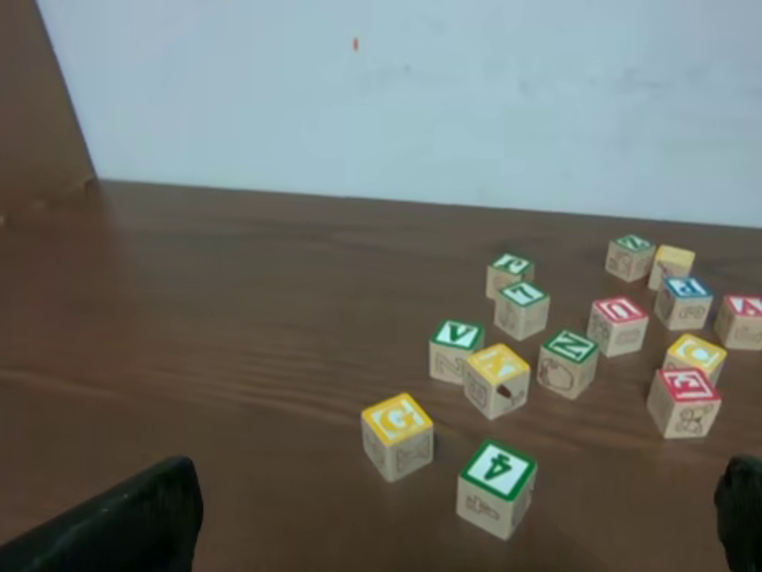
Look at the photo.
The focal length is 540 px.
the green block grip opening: 3.9 centimetres
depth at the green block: 25.6 centimetres
